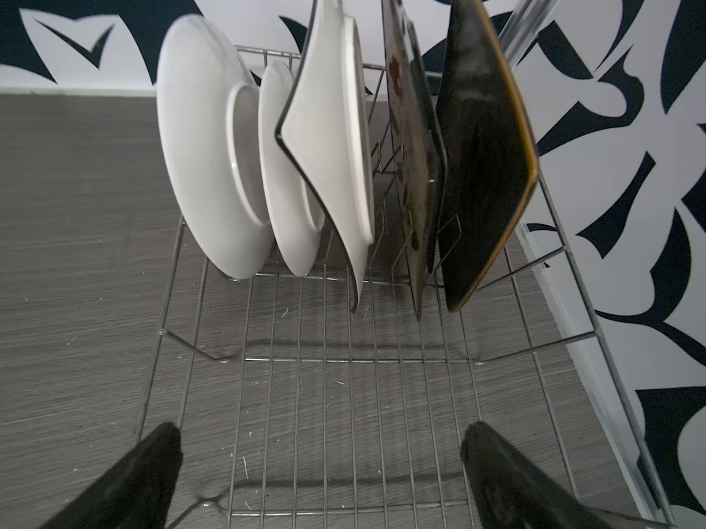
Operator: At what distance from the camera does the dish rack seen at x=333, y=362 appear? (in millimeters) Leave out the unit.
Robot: 304
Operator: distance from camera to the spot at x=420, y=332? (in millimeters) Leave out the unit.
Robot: 337
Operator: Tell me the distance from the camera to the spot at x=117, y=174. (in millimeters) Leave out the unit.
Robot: 332
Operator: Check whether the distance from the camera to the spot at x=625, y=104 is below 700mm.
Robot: Yes
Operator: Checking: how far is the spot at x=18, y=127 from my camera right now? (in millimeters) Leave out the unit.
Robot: 326
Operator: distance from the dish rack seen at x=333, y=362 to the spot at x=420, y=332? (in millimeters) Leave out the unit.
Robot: 102
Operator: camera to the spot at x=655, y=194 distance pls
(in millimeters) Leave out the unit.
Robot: 351
